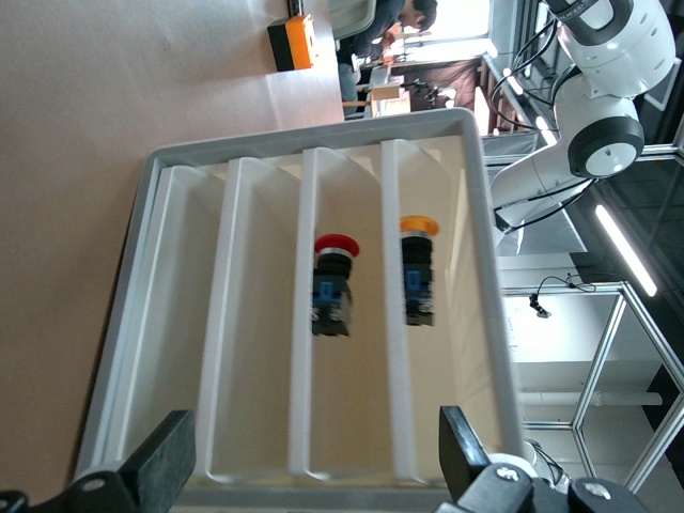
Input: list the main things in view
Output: divided bin, two push buttons, white robot arm, table, gripper fingers, metal frame, person
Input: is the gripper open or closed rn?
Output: The gripper is open.
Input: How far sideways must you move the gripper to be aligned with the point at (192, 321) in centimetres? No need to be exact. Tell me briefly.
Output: 12 cm to the left, approximately.
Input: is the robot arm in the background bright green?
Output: no, it's white with dark grey parts
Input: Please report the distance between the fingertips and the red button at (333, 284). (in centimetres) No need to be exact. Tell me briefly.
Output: Roughly 16 cm.
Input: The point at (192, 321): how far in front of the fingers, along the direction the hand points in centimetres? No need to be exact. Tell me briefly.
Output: 19 cm more.
